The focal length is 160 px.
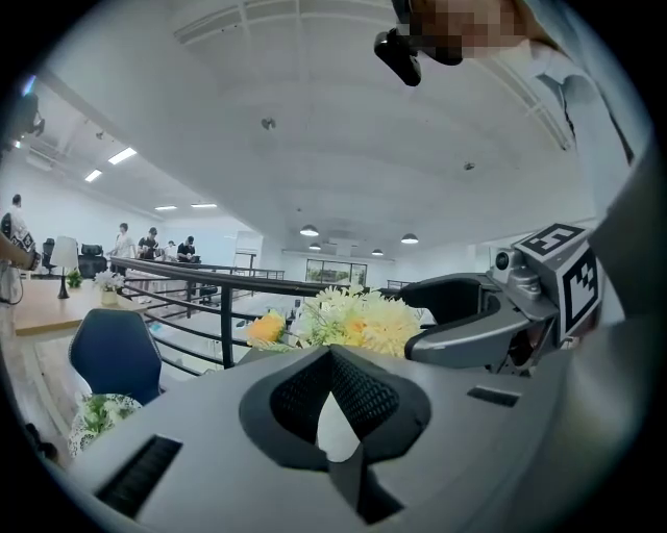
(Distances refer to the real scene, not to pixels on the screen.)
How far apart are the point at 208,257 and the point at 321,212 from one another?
166.73 inches

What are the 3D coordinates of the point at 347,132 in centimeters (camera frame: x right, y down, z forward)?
(24.8, -244.2, 235.4)

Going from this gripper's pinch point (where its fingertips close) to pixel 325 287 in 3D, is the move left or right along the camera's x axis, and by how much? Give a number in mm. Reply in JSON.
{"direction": "left", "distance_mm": 54}

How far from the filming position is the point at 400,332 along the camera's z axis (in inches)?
5.51

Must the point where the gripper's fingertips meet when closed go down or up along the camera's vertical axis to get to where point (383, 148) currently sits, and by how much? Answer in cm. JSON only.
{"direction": "up", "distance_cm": 240.9}

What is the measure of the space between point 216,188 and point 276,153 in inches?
59.88

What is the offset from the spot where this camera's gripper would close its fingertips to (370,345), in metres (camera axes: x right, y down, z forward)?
(0.026, 0.020, 0.024)

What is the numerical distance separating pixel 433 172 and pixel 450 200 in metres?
1.458

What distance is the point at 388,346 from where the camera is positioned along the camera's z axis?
0.132 m

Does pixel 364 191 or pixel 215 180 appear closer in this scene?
pixel 215 180

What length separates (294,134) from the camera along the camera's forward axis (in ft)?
7.904

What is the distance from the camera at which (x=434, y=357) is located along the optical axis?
3.27 inches

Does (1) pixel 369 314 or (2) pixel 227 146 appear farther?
(2) pixel 227 146

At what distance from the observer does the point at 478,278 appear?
0.487 ft

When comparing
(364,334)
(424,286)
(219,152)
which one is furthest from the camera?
(219,152)

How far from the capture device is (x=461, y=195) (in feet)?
11.450

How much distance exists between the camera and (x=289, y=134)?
240.5 cm

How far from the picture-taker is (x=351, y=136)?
2.439 m

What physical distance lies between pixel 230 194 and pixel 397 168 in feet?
11.896

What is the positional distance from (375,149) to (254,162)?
8.552ft

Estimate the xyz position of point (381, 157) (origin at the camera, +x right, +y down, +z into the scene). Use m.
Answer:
(1.022, -2.318, 2.884)

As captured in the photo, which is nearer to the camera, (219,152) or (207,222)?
(219,152)

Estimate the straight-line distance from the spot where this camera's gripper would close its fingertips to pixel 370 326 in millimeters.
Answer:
43

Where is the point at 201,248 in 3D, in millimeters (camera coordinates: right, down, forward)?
(-4513, -611, 4424)

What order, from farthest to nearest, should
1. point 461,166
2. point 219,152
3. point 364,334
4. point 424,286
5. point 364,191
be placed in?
point 364,191, point 461,166, point 219,152, point 424,286, point 364,334

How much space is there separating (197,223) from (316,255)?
496.4 centimetres

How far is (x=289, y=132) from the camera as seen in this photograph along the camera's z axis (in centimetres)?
235.3
